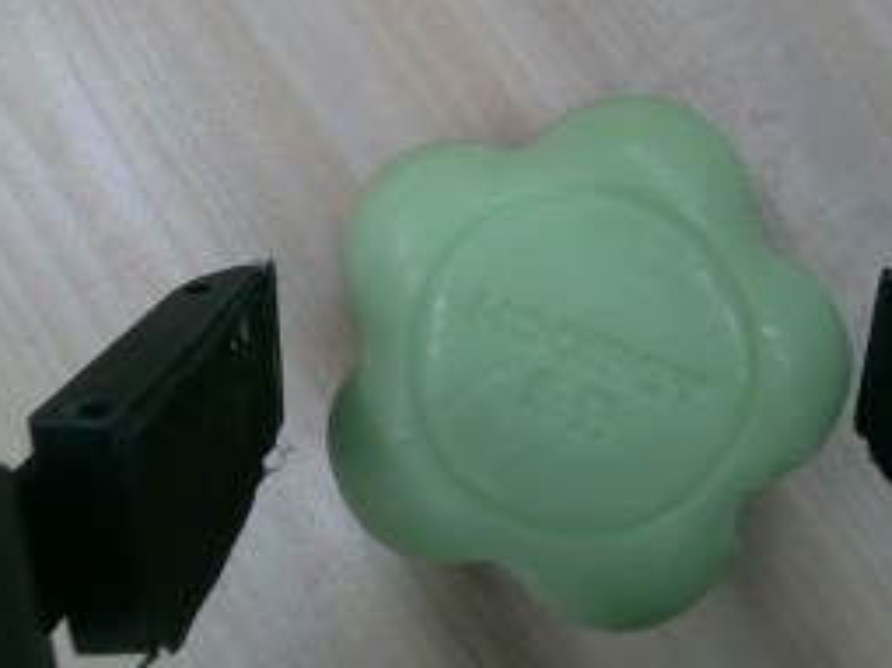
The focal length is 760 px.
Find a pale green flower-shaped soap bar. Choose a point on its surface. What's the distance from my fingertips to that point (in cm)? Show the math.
Where the fingertips would meet: pixel (555, 292), depth ≈ 11.2 cm
Pale green flower-shaped soap bar: pixel (596, 379), depth ≈ 8.5 cm
Forward = object depth − fingertip depth = 8.5 − 11.2 = -2.7 cm
Right of the fingertips ≈ 0.2 cm
Down from the fingertips ≈ 0.8 cm
Total distance = √(forward² + right² + down²) = √((-2.7)² + 0.2² + 0.8²) = 2.8 cm
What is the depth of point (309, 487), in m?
0.120
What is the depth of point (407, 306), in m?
0.087
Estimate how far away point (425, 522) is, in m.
0.086
